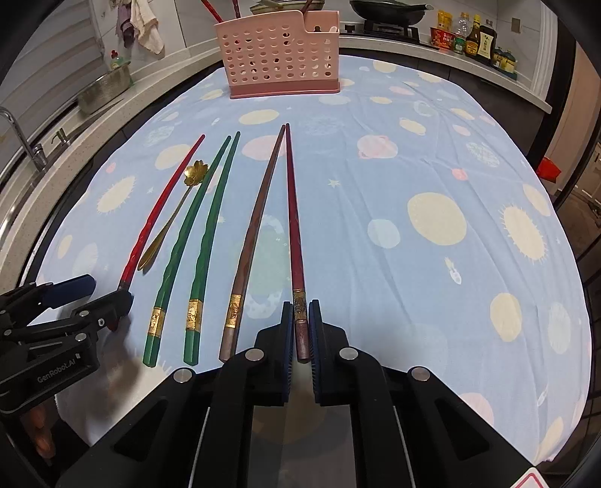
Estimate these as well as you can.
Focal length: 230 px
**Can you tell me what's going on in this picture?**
A robot's black grippers reach over a kitchen table with a light blue patterned cloth, where chopsticks and a gold spoon are laid out in front of a pink basket.

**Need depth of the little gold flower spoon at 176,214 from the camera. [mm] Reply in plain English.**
Its depth is about 176 millimeters.

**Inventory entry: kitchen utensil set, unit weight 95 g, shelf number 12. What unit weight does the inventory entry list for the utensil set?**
95 g

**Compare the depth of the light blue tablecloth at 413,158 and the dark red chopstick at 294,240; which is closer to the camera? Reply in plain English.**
Closer: the dark red chopstick

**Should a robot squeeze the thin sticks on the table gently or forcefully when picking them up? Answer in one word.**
Gently

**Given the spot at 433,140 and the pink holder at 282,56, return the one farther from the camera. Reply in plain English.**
It's the pink holder at 282,56.

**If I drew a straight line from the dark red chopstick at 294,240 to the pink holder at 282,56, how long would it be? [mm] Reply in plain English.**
It's about 295 millimeters.

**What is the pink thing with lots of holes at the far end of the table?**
A plastic basket

